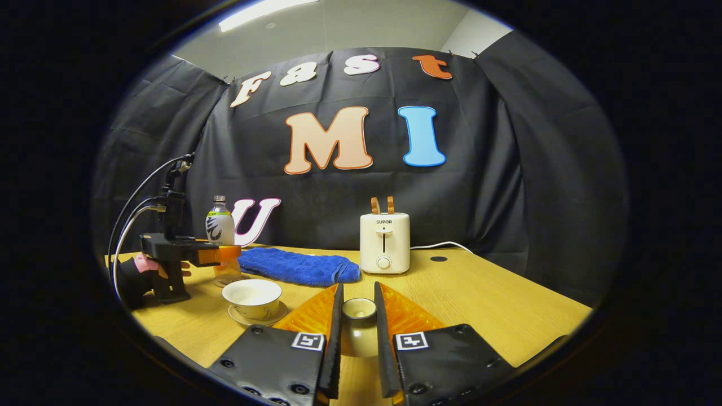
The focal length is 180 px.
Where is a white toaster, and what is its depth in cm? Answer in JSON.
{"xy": [384, 248], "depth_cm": 42.5}
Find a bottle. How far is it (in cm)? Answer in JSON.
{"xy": [219, 220], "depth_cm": 28.7}
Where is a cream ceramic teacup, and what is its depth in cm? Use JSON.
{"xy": [251, 295], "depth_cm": 20.9}
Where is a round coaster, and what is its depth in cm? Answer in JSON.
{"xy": [282, 312], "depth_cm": 21.4}
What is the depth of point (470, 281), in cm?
32.5
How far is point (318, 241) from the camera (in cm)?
77.6
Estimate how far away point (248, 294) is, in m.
0.207
